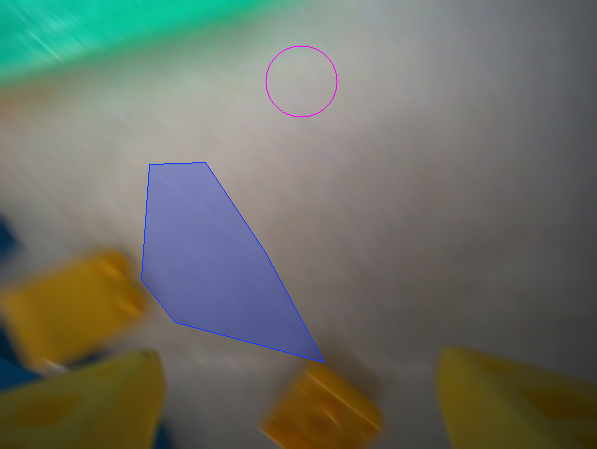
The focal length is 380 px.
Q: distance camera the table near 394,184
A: Maybe 12.5 cm.
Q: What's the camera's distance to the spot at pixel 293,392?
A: It's about 13.7 cm away.
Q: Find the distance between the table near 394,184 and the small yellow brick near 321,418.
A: Around 8.4 cm, point to point.
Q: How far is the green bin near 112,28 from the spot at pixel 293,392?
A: I get 12.8 cm.
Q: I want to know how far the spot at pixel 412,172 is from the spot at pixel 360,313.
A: I'd say 5.2 cm.
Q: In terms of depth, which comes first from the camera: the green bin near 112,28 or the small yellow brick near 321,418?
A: Looks like the green bin.
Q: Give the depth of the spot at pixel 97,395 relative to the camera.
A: About 6.7 cm from the camera.
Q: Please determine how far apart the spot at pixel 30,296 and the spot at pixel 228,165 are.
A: My estimate is 8.2 cm.
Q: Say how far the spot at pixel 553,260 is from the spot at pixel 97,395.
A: My estimate is 12.8 cm.
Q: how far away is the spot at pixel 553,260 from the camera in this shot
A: 11.9 cm, roughly.
